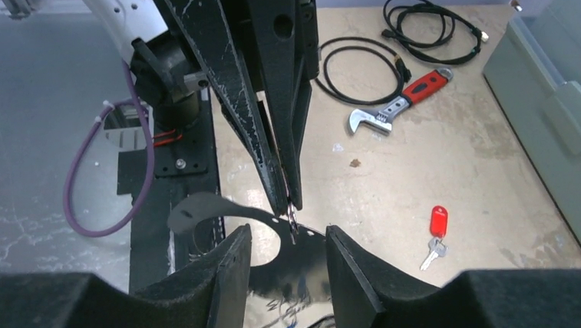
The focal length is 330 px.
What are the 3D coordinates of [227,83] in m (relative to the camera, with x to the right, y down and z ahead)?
(-0.026, -0.034, 0.139)

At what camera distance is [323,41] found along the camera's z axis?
63.7 centimetres

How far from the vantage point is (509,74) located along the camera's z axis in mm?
561

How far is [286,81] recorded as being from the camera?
140 mm

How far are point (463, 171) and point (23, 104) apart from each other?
67.1 cm

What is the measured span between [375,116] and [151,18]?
34.9 cm

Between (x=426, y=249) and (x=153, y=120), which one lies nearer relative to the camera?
(x=426, y=249)

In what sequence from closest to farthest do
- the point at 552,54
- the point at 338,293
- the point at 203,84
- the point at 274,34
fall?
the point at 338,293 → the point at 274,34 → the point at 203,84 → the point at 552,54

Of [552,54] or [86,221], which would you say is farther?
[552,54]

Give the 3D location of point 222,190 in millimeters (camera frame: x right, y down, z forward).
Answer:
(-93, 36, 458)

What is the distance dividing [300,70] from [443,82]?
1.684ft

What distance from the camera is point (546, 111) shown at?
48.5 centimetres

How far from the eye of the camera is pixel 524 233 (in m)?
0.47

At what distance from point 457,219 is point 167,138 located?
0.43m

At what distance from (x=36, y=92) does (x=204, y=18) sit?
1.682 feet

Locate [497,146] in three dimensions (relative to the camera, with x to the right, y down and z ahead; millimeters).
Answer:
(346, -29, 549)

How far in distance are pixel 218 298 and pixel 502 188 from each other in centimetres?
54.9

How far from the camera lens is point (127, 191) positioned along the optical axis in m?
0.44

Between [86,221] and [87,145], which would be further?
[87,145]

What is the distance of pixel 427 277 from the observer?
0.43 metres

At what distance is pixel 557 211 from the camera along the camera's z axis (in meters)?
0.50

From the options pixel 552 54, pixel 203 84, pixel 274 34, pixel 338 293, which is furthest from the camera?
pixel 552 54

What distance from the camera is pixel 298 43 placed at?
0.17 meters
